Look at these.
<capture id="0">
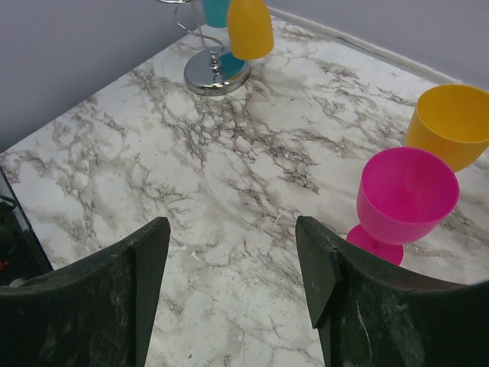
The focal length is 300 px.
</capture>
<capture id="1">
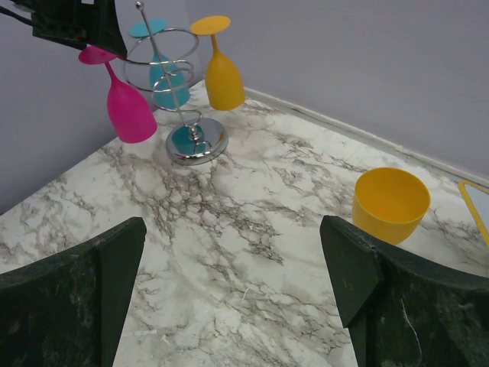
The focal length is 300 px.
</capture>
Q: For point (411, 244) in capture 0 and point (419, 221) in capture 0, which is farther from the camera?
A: Point (411, 244) in capture 0.
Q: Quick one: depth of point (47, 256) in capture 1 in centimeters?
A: 56.4 centimetres.
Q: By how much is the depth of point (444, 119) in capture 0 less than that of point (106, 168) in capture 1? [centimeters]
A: 36.0 centimetres.
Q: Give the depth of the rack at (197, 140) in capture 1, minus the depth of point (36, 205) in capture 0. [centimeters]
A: 14.9 centimetres.
